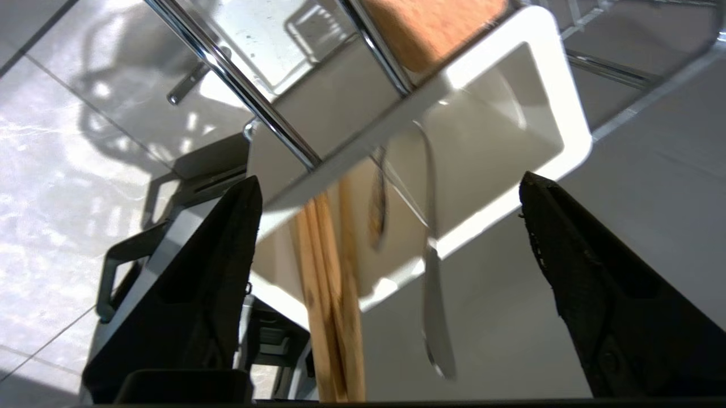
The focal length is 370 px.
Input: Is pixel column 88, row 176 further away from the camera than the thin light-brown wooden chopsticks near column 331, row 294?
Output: yes
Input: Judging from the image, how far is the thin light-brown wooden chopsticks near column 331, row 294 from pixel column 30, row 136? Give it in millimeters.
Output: Just about 740 millimeters.
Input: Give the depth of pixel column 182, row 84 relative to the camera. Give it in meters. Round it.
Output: Close to 0.65 meters.
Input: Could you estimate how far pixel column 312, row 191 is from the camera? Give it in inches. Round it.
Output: Approximately 6 inches.
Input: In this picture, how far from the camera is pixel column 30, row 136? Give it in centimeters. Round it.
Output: Pixel column 30, row 136 sits about 64 centimeters away.
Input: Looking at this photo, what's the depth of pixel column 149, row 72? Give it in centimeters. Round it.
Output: It's 64 centimeters away.
